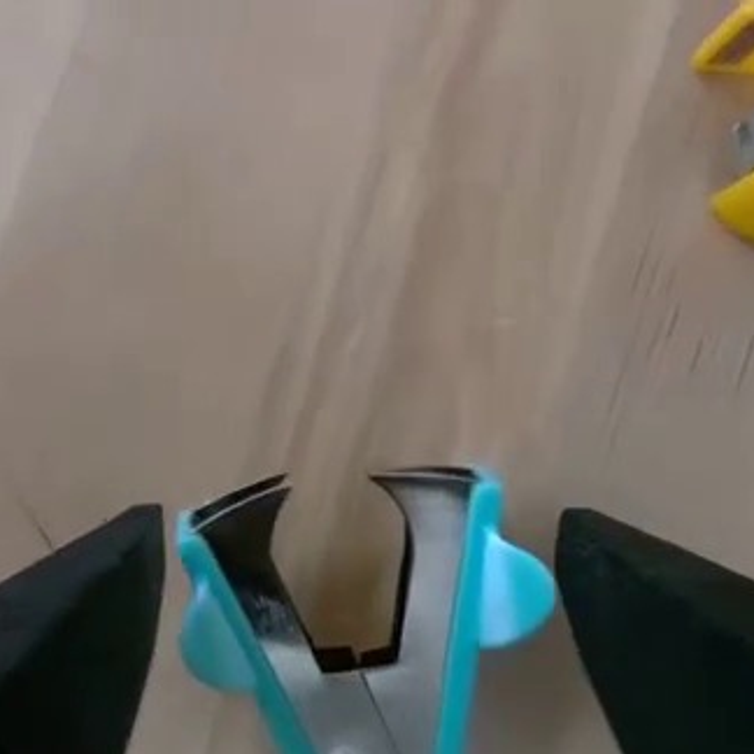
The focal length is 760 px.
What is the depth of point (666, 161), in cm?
12.2
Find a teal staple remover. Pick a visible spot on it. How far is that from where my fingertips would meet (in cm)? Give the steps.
Where the fingertips would meet: pixel (368, 557), depth ~ 11.0 cm
Teal staple remover: pixel (364, 710), depth ~ 10.4 cm
Forward = object depth - fingertip depth = 10.4 - 11.0 = -0.6 cm
Right of the fingertips ~ -0.1 cm
Down from the fingertips ~ 2.0 cm
Distance = sqrt(forward**2 + right**2 + down**2) = sqrt((-0.6)**2 + (-0.1)**2 + 2.0**2) = 2.1 cm
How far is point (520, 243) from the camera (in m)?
0.121
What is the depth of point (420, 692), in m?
0.104
